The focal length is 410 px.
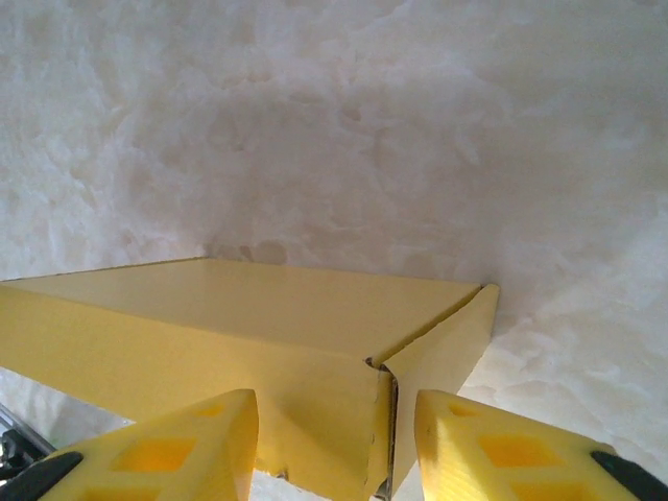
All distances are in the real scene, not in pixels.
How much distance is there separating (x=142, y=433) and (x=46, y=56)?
44.6cm

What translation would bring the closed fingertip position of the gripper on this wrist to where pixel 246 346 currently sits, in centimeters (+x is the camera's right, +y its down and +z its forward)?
(-2.3, -1.2, 1.3)

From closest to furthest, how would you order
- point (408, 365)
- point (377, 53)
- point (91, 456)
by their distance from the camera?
point (91, 456) < point (408, 365) < point (377, 53)

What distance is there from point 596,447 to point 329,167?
0.200 meters

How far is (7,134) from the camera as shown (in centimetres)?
43.2

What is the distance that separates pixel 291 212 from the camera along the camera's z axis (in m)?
0.259

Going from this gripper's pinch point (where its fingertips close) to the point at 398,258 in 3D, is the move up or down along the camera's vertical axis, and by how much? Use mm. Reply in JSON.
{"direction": "up", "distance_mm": 33}

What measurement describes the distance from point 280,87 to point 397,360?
0.681 feet

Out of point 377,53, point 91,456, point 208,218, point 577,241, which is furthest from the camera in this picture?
point 208,218

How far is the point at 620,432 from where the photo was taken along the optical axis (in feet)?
0.597

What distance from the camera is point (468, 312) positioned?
0.153 metres

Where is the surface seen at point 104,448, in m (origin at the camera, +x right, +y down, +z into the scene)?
(-0.037, 0.031, 0.065)

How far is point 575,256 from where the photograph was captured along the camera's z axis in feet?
0.603

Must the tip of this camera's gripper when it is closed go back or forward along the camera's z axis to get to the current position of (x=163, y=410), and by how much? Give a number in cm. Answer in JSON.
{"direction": "forward", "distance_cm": 2.5}

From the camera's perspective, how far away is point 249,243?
279 mm

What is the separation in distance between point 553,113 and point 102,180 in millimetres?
347

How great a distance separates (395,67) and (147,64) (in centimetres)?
20.5

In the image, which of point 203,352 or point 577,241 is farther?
point 577,241

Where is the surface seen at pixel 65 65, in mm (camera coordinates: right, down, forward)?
(-243, -171, 366)

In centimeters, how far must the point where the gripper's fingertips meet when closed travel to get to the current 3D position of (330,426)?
0.4

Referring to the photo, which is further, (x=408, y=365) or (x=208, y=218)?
(x=208, y=218)

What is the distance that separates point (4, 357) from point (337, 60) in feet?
0.703

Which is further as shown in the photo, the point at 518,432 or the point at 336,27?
the point at 336,27

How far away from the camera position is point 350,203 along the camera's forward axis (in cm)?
23.8

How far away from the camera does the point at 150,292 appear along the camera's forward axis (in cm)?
16.4

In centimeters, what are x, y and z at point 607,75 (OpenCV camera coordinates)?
(11.5, -7.5, 17.1)

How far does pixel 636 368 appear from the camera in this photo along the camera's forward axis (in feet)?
0.579
